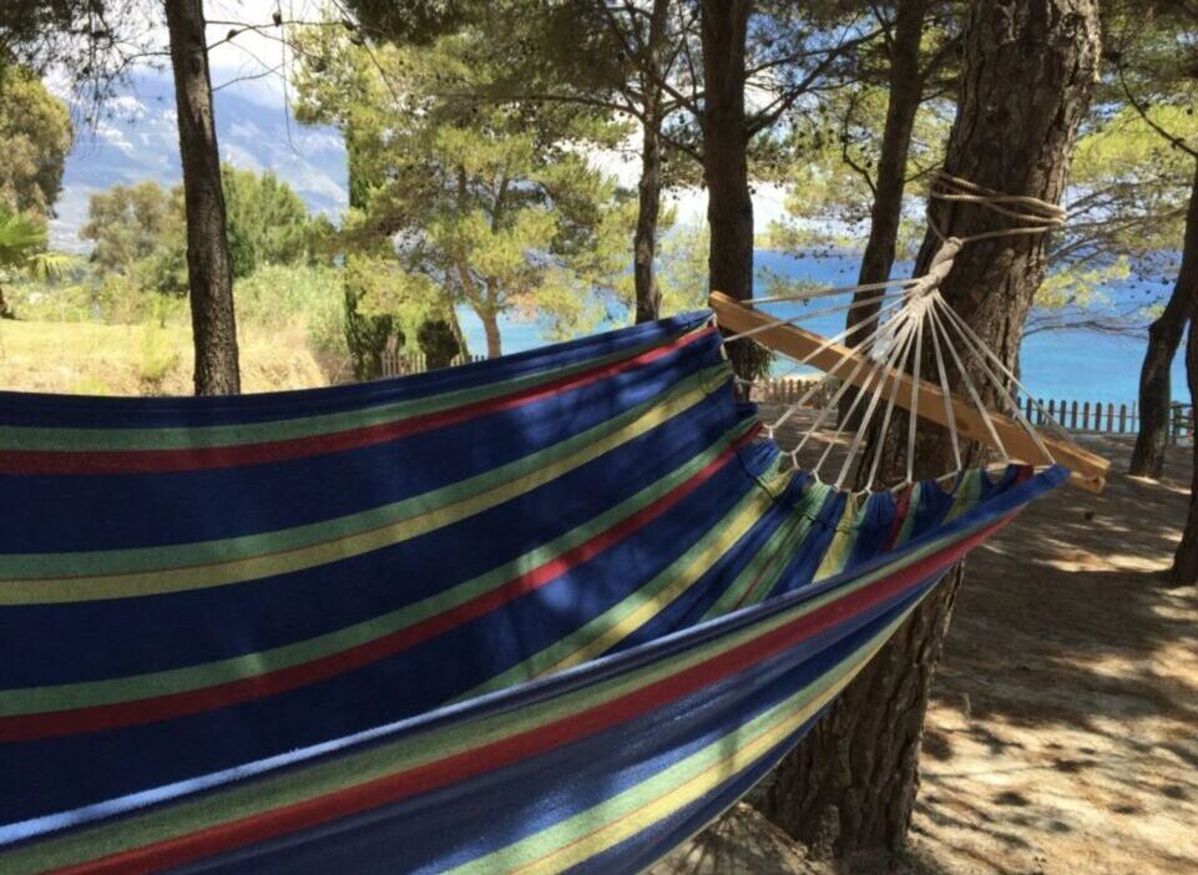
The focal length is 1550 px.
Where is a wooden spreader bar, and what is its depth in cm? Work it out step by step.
Pixel: (933, 393)
Endpoints: (708, 303), (1105, 479)
Size in the image = √((1105 − 708)² + (479 − 303)²) = 434 px
True size ≈ 85.0 cm
Depth = focal length × true size ÷ size in the image = 1550 × 85.0 ÷ 434 = 303.6 cm
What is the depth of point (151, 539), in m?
2.907
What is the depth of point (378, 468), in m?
3.015
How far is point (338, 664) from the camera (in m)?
2.959
